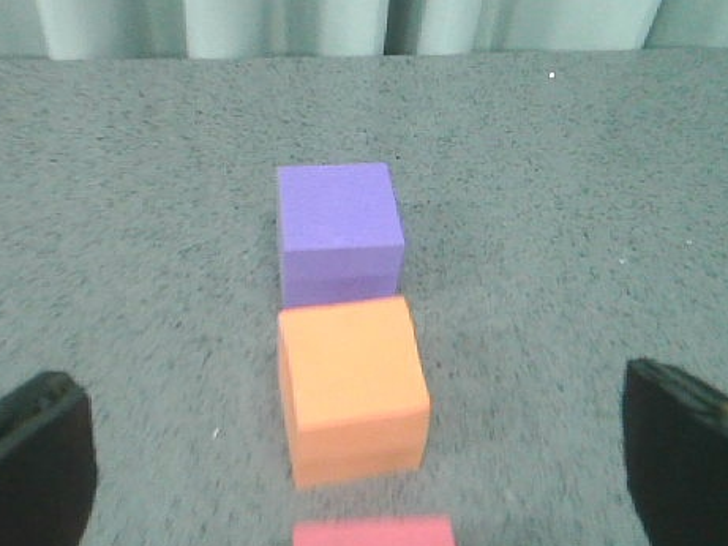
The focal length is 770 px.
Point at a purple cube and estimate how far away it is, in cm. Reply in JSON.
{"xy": [341, 243], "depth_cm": 37.2}
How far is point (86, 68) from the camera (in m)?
0.536
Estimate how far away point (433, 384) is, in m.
0.392
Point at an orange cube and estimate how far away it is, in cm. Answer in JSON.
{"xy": [356, 395], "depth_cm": 31.6}
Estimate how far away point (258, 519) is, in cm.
34.1
